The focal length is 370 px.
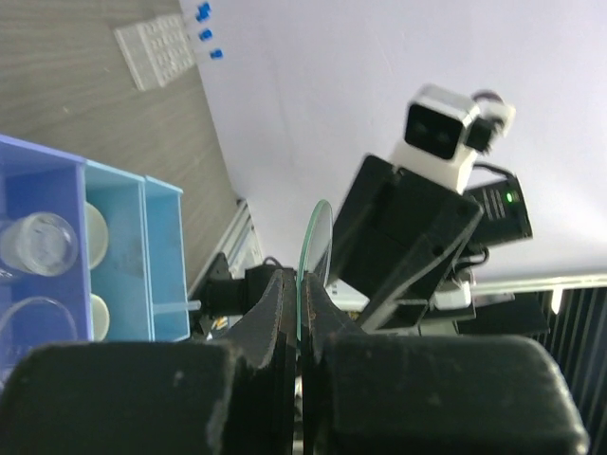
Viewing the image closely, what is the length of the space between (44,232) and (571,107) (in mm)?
823

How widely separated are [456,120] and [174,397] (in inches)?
9.75

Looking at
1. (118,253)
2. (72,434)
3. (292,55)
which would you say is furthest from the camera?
(292,55)

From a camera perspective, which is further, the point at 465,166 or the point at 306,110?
the point at 306,110

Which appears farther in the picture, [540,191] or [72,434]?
[540,191]

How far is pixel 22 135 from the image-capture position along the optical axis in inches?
12.41

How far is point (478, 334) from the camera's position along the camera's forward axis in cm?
100.3

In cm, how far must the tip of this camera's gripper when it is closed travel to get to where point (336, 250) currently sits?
10.9

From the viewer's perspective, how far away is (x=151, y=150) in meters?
0.508

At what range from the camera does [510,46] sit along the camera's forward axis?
641mm

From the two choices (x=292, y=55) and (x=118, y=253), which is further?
(x=292, y=55)

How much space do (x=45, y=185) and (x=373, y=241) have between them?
0.829ft

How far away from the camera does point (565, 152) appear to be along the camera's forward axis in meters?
0.721

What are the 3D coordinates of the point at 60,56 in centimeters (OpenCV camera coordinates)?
(-24.3, -17.2, 36.5)

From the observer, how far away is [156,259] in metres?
0.423

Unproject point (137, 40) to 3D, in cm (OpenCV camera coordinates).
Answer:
(-21.0, -23.8, 46.2)

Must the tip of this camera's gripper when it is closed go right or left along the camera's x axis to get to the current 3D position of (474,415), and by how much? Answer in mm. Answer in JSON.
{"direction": "right", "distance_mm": 17}

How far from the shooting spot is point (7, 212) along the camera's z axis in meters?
0.288

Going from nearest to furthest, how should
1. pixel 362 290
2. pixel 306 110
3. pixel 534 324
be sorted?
1. pixel 362 290
2. pixel 306 110
3. pixel 534 324

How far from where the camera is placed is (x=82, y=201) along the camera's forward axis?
27.7cm

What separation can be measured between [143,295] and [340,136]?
0.538m

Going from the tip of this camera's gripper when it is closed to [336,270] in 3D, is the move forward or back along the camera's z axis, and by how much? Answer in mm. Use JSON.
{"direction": "forward", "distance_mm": 127}

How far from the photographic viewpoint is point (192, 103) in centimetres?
65.5

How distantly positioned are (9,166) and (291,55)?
0.547 meters

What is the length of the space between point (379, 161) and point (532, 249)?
760 mm

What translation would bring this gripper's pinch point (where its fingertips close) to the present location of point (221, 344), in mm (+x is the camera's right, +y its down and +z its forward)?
(-4, -8, -115)

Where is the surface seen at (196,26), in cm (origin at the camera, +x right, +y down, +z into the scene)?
(-19.7, -37.2, 67.5)
